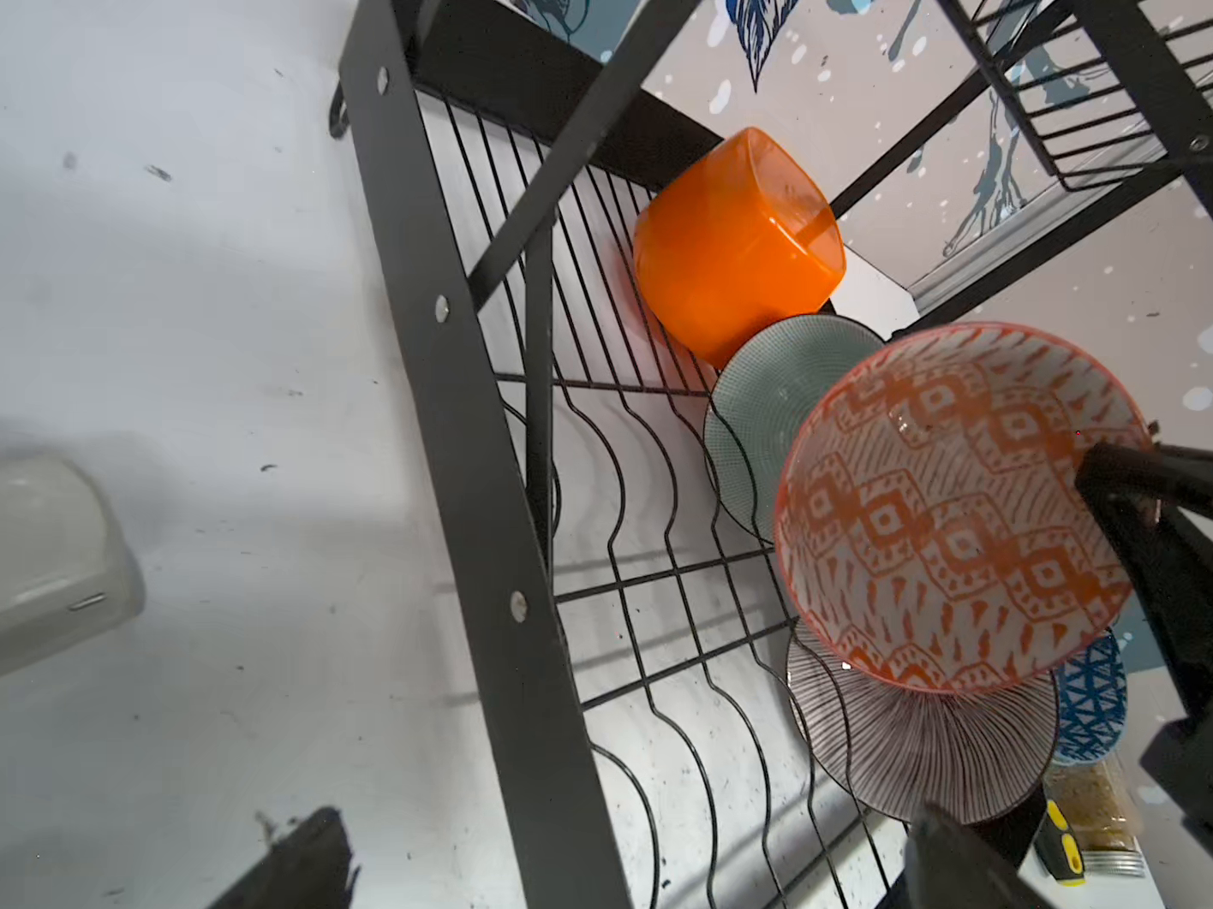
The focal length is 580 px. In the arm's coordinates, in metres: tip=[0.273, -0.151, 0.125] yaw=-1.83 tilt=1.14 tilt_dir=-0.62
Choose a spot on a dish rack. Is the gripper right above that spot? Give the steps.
Dish rack: at (705, 868)
Going straight down, the gripper lands at: (379, 857)
Error right in the picture ≈ 0.130 m
Error up in the picture ≈ -0.003 m
Picture right, in the arm's axes = (cos(yaw), sin(yaw)) = (cos(-1.83), sin(-1.83)) = (-0.256, -0.967)
Picture up, in the arm's axes = (-sin(yaw), cos(yaw)) = (0.967, -0.256)
Move = error right * picture right + error up * picture up = 0.130 * (-0.256, -0.967) + (-0.003) * (0.967, -0.256) = (-0.036, -0.125) m
Target = tip + move = (0.273, -0.151) + (-0.036, -0.125) = (0.237, -0.276) m
Distance to move = sqrt((-0.036)^2 + (-0.125)^2) = 0.130 m
Lined up (within 0.02 m)? 0.130 >= 0.02, so no
